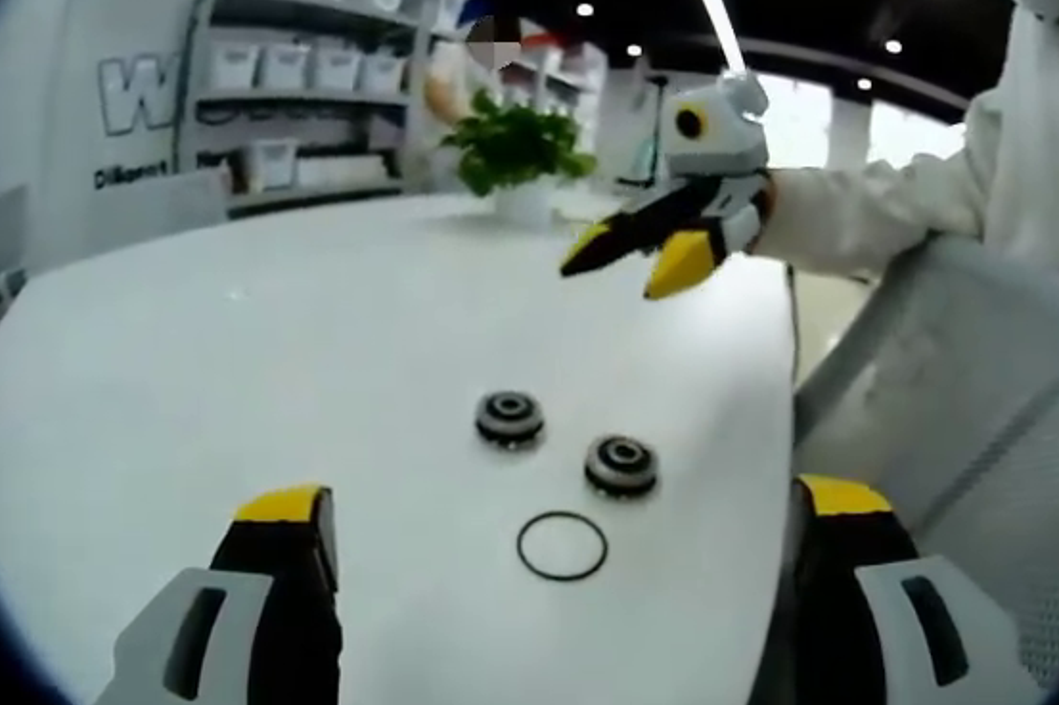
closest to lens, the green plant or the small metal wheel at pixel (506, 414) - The small metal wheel.
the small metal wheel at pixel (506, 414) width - 4.0 cm.
